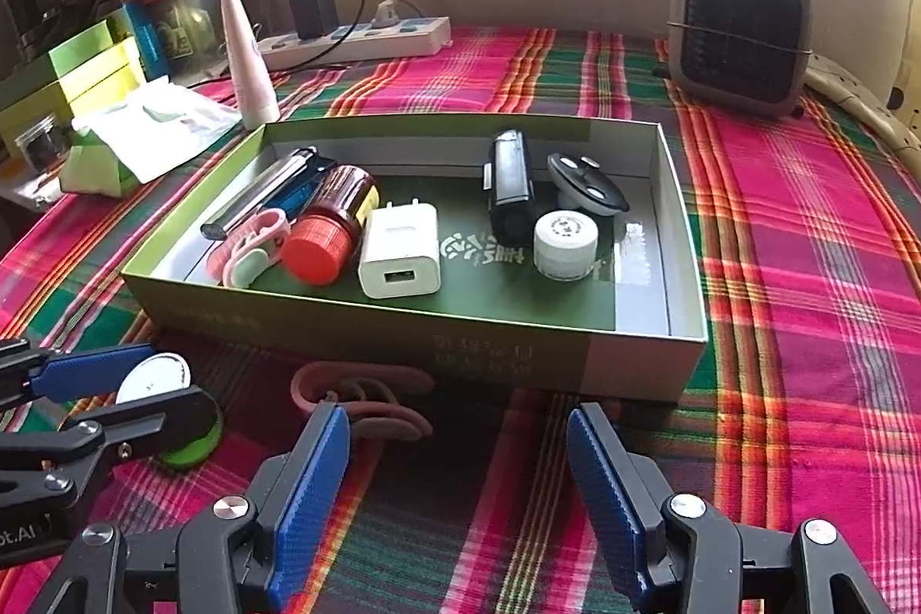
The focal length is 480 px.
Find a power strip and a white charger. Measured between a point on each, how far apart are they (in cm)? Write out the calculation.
Power strip: at (411, 39), depth ≈ 44.0 cm
White charger: at (399, 263), depth ≈ 19.2 cm
Offset in the image plane ≈ 24.8 cm
Depth offset = 44.0 − 19.2 = 24.8 cm
Straight-line distance = √(offset in the image plane² + depth offset²) = √(24.8² + 24.8²) = 35.1 cm
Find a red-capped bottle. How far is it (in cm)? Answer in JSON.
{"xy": [325, 235], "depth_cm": 19.7}
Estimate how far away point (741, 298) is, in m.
0.185
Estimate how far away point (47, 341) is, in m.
0.213
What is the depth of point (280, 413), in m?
0.170
